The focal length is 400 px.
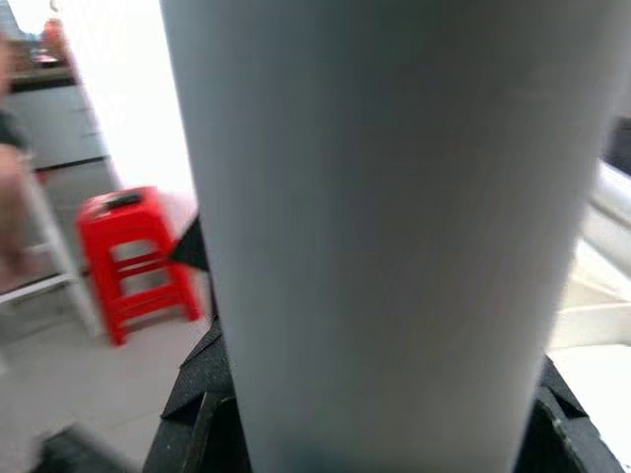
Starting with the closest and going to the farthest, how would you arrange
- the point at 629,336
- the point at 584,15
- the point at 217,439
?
the point at 584,15 → the point at 217,439 → the point at 629,336

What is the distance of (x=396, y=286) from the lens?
48mm

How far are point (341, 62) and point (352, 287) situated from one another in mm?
25

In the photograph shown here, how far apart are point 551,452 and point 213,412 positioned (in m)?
0.053

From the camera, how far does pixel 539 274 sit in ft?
0.167

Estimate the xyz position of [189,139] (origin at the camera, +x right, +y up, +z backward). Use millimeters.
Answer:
(-17, 12, -51)

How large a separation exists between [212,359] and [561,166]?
0.202 ft

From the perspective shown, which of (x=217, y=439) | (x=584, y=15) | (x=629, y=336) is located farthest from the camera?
(x=629, y=336)

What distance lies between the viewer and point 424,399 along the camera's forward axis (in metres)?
0.056

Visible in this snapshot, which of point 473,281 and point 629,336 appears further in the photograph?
point 629,336

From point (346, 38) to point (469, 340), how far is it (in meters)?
0.040

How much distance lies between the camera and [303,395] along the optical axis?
5.6 centimetres

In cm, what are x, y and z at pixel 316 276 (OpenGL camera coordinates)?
(0.0, -0.5, -4.8)

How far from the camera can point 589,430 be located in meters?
0.061

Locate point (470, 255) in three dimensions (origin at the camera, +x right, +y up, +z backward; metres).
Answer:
(0.018, -0.003, -0.047)

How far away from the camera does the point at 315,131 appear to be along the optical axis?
0.042m

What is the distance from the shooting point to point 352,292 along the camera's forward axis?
4.9 cm

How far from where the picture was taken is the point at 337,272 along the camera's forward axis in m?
0.048

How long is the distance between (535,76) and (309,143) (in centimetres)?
2.4

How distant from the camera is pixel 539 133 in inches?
1.68

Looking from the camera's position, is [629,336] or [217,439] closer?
[217,439]
